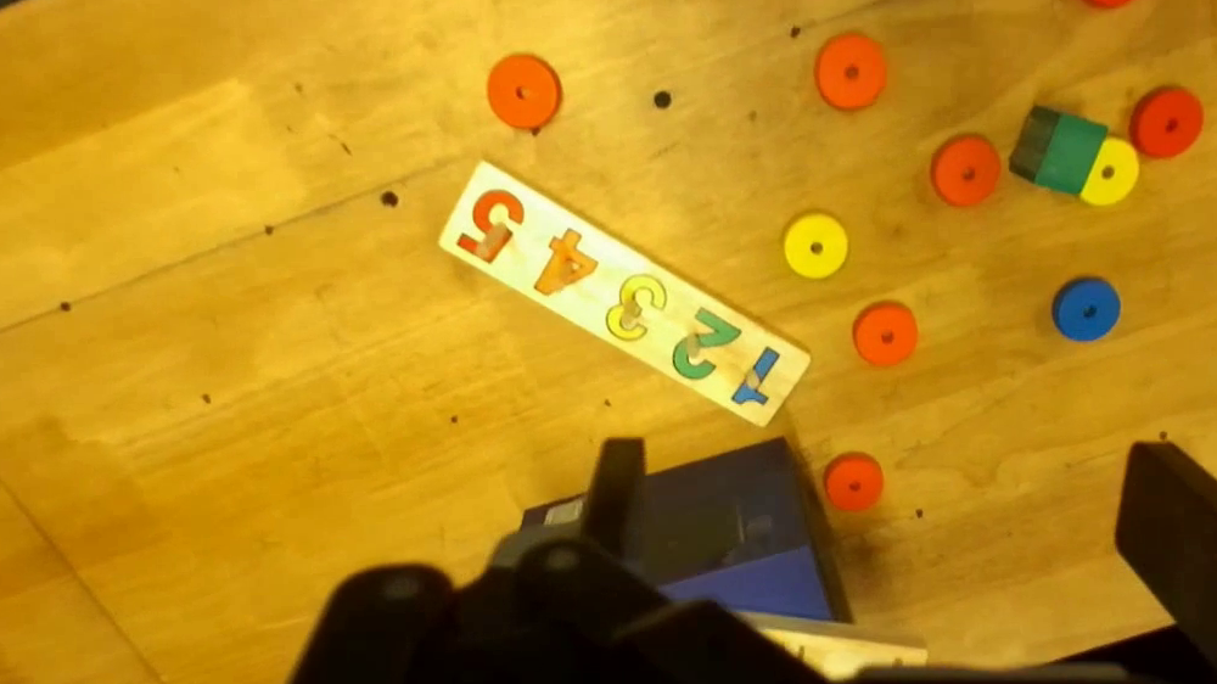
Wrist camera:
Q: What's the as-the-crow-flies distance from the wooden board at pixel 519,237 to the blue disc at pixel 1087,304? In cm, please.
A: The distance of the wooden board at pixel 519,237 from the blue disc at pixel 1087,304 is about 32.7 centimeters.
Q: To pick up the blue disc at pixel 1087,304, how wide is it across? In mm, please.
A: The blue disc at pixel 1087,304 has a width of 39 millimeters.
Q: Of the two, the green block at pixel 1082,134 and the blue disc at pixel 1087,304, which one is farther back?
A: Of the green block at pixel 1082,134 and the blue disc at pixel 1087,304, the camera is farther from the blue disc.
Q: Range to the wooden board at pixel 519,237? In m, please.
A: Measured from the camera, the wooden board at pixel 519,237 is 0.487 meters away.
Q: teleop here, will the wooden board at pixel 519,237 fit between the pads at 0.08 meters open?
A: Yep.
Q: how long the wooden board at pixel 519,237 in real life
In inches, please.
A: End to end, the wooden board at pixel 519,237 spans about 8.5 inches.
